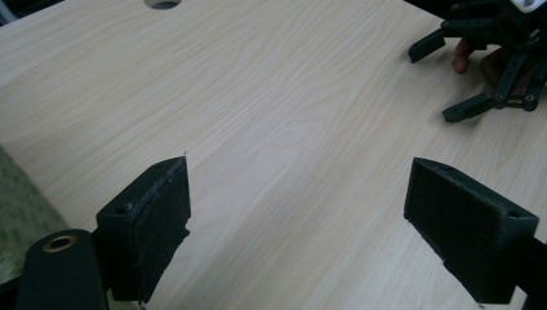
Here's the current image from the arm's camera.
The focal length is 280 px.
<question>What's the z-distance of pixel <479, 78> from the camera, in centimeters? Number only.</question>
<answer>34.3</answer>
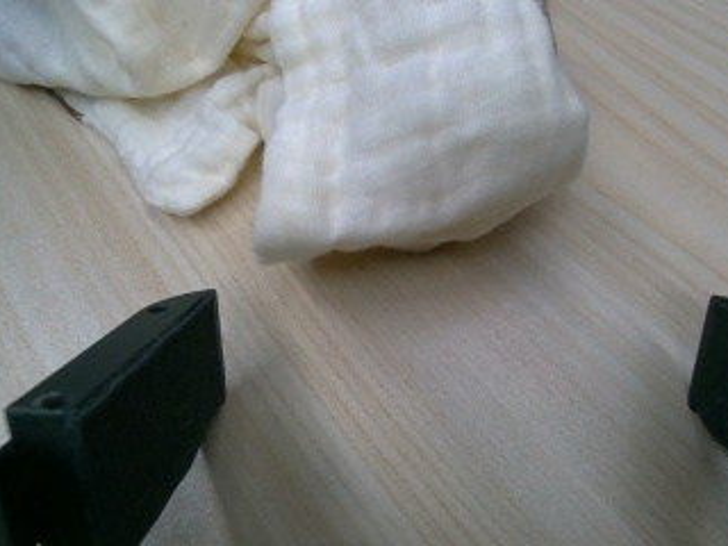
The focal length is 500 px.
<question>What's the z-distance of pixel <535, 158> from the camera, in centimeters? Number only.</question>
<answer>8.5</answer>
